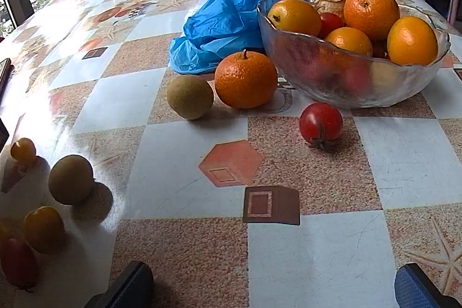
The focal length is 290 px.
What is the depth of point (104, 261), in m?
0.114
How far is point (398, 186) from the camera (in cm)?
13.9
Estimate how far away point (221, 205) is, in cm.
13.3
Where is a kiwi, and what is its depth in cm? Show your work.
Position in the image: (190, 98)
Edges: (174, 111), (205, 80)
Span in pixels = sqrt((205 - 174)**2 + (111 - 80)**2) = 44 px
Physical span ~ 2.4 cm
Distance from the camera = focal length * physical span / span in pixels = 290 * 2.4 / 44 = 15.8 cm
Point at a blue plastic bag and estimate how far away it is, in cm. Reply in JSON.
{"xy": [224, 28], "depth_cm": 18.5}
